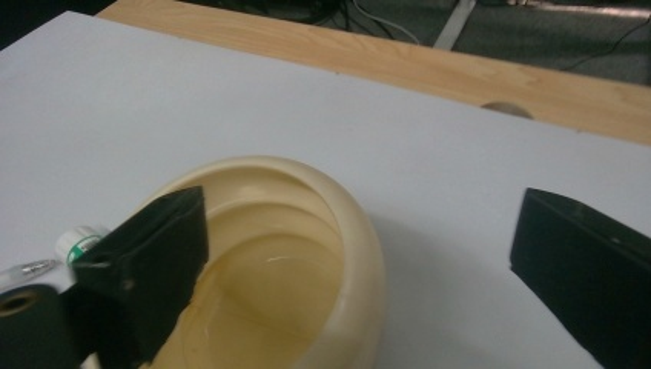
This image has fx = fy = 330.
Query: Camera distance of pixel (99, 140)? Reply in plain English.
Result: Looking through the camera, pixel (99, 140) is about 0.289 metres away.
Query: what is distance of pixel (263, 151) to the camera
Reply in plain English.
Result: The distance from the camera to pixel (263, 151) is 0.264 metres.
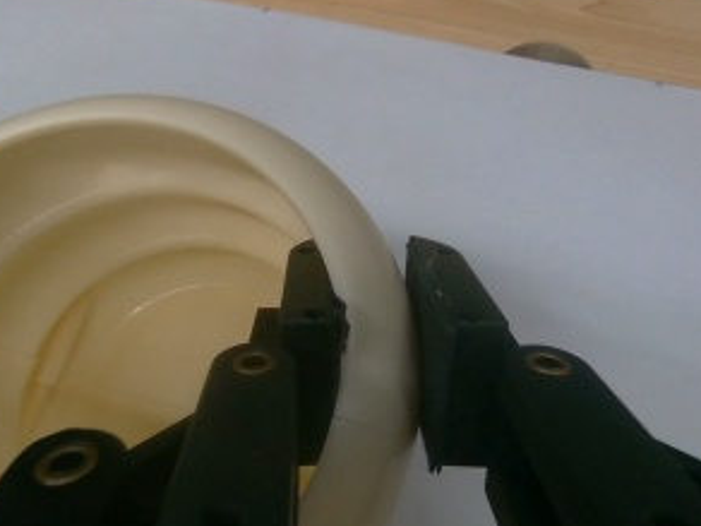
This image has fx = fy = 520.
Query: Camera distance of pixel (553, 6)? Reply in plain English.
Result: Looking through the camera, pixel (553, 6) is about 0.302 metres away.
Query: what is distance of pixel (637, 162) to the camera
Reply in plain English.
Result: The distance from the camera to pixel (637, 162) is 0.225 metres.
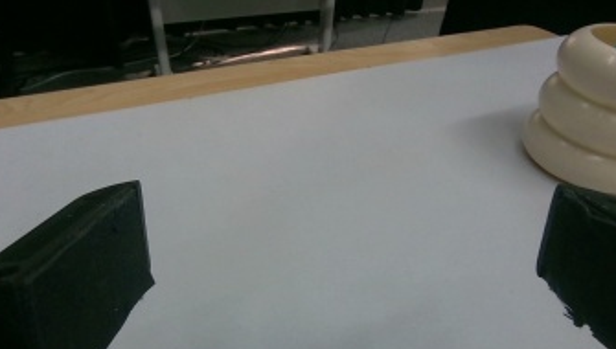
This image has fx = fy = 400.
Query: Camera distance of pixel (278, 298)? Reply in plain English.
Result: Looking through the camera, pixel (278, 298) is about 0.211 metres away.
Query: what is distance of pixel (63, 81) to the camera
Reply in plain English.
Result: The distance from the camera to pixel (63, 81) is 1.618 metres.
